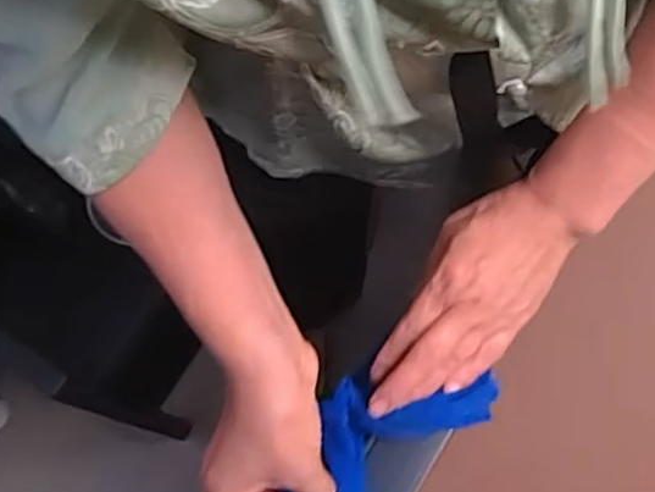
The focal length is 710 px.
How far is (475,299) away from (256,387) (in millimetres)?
147

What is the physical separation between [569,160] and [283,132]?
0.190 meters

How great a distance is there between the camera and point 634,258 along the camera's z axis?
22.13 inches

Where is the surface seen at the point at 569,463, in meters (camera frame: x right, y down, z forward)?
(0.183, 0.158, 0.553)

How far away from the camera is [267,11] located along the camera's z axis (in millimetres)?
259

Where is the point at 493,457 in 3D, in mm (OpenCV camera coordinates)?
(126, 152, 554)

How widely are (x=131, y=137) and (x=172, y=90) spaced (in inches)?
1.33

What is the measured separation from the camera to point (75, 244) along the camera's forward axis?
0.860m

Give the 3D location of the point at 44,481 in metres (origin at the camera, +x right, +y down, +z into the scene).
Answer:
(-0.393, 0.318, 1.131)

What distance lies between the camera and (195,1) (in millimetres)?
250

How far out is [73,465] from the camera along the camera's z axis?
114.8cm

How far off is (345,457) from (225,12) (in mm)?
315

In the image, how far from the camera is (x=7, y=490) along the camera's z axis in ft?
3.663

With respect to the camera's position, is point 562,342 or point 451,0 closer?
point 451,0

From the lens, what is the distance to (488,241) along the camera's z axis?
1.508 feet

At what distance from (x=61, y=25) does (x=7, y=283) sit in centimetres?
56.3

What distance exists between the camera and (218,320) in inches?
16.24

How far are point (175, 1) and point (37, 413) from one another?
102.3 centimetres

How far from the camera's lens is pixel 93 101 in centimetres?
36.4
